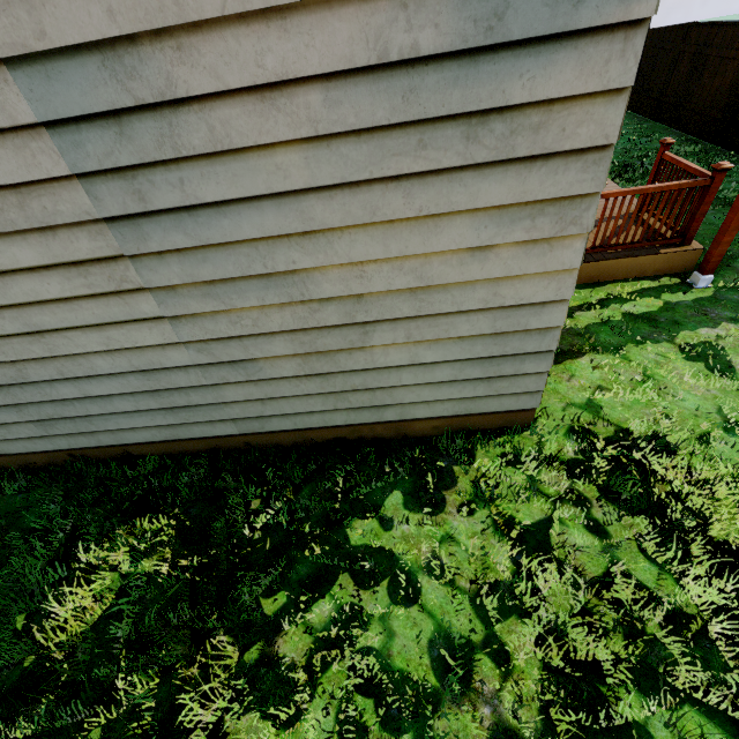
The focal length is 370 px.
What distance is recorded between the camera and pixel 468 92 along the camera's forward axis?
184cm

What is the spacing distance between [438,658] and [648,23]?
3802 mm

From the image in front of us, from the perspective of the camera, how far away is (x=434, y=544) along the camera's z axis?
10.2ft

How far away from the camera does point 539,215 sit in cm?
228

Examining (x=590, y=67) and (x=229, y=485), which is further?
(x=229, y=485)

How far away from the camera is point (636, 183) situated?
7.53 meters

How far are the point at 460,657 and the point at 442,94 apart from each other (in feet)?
11.4

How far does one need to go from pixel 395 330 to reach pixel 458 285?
588mm

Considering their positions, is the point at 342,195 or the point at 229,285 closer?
the point at 342,195

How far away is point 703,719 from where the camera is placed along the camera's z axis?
7.31 ft

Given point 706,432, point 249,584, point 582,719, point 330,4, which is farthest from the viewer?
point 706,432

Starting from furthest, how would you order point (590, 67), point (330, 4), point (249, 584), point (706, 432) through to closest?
1. point (706, 432)
2. point (249, 584)
3. point (590, 67)
4. point (330, 4)

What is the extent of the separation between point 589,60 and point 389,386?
243 centimetres

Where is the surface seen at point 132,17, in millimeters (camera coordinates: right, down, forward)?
(-1055, -1564, 1644)

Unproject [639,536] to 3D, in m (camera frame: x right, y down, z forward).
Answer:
(2.13, 1.32, 2.92)

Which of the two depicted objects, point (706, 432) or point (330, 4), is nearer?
point (330, 4)

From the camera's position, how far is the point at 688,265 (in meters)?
5.24

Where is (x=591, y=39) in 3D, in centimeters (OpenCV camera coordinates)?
(103, -153, 171)

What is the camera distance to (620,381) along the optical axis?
409 cm

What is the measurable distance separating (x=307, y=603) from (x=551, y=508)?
2.20 m

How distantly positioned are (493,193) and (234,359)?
7.48 feet

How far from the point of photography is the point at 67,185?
2139 mm

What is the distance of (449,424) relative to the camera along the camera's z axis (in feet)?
12.4
